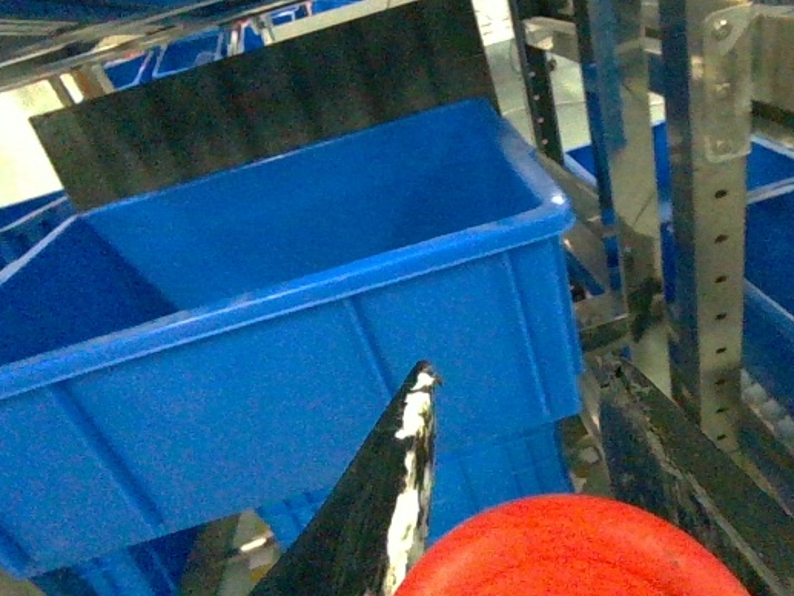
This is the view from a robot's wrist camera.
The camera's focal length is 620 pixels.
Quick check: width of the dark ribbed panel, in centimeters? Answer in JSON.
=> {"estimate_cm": 10.8}
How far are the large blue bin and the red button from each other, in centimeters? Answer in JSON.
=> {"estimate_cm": 31.5}
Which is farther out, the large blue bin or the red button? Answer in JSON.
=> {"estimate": "large blue bin"}
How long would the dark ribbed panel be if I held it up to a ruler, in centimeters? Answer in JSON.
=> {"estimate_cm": 47.6}
